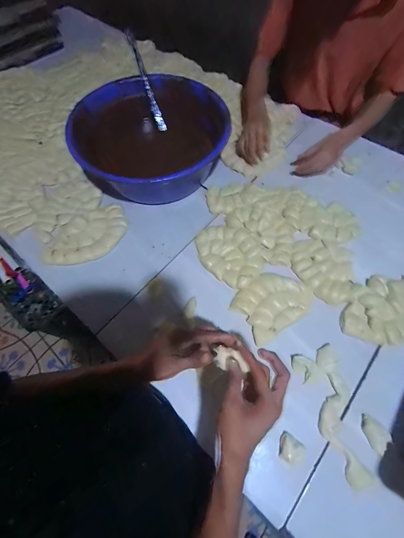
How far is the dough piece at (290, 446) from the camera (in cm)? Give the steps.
Opposite edges: (279, 441), (302, 458)
Physical span ≈ 5.4 cm
Span in pixels = sqrt((302 - 279)^2 + (458 - 441)^2) = 29 px
Focal length ≈ 230 px
Depth = focal length * physical span / span in pixels = 230 * 5.4 / 29 = 42.8 cm
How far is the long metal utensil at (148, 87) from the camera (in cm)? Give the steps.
Opposite edges: (125, 29), (163, 131)
Physical span ≈ 32.8 cm
Span in pixels = sqrt((163 - 125)^2 + (131 - 29)^2) = 109 px
Depth = focal length * physical span / span in pixels = 230 * 32.8 / 109 = 69.2 cm
